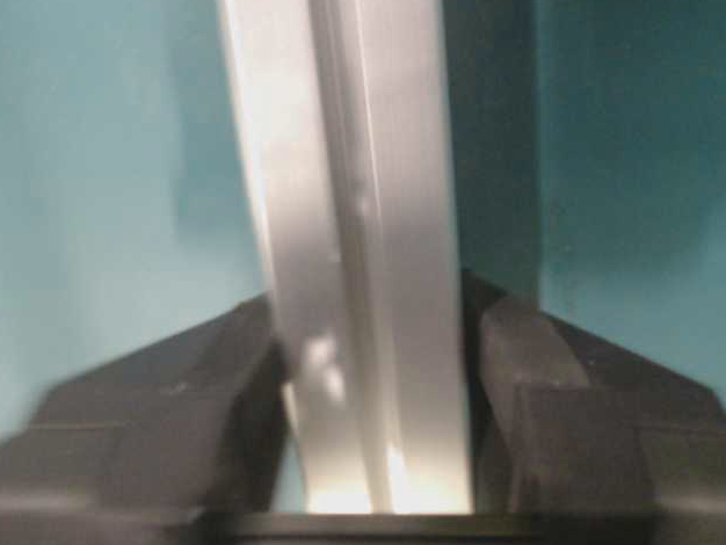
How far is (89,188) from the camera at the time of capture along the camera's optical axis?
16.9 cm

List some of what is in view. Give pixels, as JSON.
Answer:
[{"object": "rail", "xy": [354, 225]}]

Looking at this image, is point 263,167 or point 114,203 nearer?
point 263,167

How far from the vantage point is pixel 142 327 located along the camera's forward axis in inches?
7.11

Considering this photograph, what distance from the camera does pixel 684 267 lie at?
0.168 m

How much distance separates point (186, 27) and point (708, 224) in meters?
0.119

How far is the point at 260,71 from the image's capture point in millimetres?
109

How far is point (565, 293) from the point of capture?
0.170 metres

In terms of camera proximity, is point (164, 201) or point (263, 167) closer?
point (263, 167)

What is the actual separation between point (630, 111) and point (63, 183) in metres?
0.124

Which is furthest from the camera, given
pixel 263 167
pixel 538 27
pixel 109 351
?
pixel 109 351

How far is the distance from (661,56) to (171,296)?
0.390 ft

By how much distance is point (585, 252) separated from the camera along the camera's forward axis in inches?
6.58

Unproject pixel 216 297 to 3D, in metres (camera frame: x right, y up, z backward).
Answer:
(-0.034, -0.006, -0.177)

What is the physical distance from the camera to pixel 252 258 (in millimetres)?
173

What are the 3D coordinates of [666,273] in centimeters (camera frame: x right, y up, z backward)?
(6.8, 0.0, -16.9)

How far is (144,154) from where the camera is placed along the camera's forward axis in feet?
0.542

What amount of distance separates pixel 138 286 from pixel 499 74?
0.309 feet
